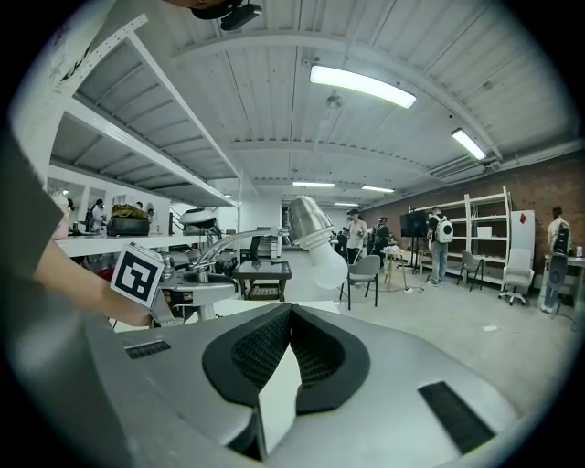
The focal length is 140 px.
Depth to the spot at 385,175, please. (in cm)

around 351.8 cm

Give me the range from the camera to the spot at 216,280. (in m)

around 0.226 m

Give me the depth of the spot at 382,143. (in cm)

around 218.5 cm

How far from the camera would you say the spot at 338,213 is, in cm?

around 509.9 cm

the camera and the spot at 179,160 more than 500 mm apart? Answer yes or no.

yes

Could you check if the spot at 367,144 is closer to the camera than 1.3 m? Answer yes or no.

no

